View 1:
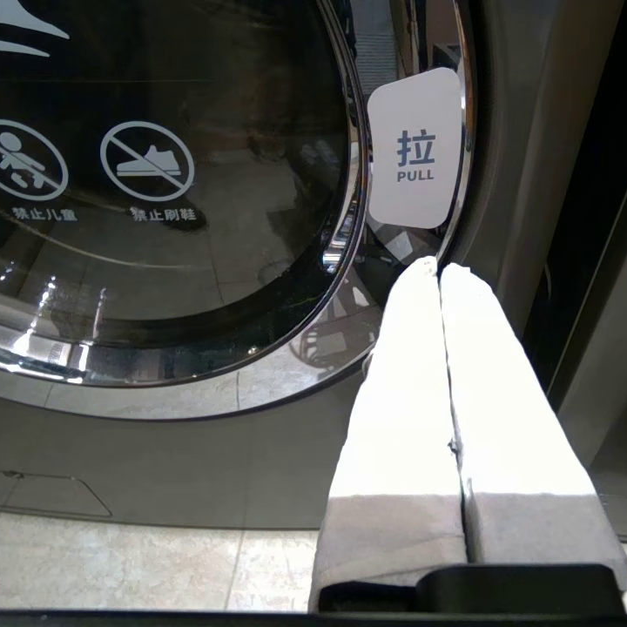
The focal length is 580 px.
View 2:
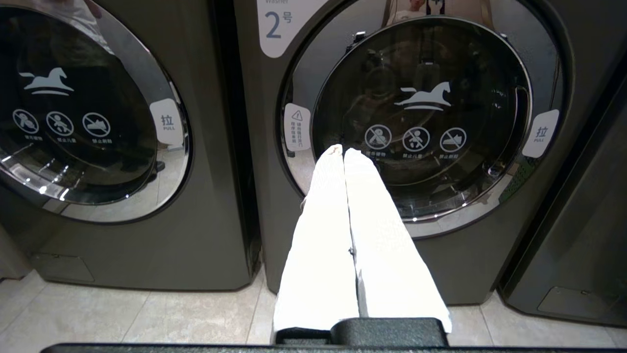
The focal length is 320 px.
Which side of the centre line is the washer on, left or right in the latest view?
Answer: left
